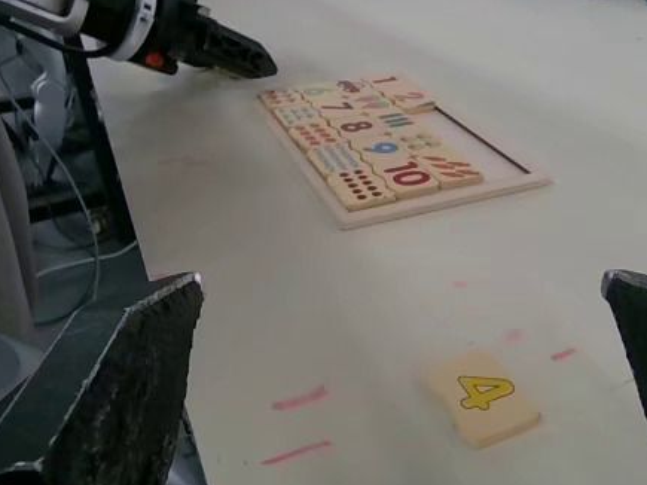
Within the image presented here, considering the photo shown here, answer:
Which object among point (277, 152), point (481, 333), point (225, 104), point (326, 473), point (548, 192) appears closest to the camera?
point (326, 473)

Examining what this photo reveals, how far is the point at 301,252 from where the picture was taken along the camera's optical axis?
0.276 m

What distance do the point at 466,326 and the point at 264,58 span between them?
0.325 meters

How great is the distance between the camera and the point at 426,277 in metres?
0.258

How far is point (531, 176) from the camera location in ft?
1.078

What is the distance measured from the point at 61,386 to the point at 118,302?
0.67 inches

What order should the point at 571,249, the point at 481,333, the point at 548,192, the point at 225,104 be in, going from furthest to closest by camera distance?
the point at 225,104 > the point at 548,192 > the point at 571,249 > the point at 481,333

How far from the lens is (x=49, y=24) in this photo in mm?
366

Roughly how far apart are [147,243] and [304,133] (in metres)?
0.139

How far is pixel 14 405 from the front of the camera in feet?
0.203

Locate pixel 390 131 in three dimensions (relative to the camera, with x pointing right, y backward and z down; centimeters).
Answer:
(4.4, -37.8, -7.2)

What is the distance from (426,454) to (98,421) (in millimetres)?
138

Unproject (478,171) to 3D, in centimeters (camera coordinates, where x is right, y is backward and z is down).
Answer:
(8.8, -32.7, -4.0)

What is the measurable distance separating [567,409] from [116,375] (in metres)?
0.169

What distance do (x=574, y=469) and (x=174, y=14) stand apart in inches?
15.38

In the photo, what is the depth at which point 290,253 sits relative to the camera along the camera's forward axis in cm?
27.5

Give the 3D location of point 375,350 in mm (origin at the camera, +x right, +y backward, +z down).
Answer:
(20, -220, 41)

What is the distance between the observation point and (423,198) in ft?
1.013

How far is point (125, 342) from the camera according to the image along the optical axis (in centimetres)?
7.2

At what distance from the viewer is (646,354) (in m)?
0.087

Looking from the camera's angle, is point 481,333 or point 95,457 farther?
point 481,333

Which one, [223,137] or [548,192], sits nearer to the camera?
[548,192]
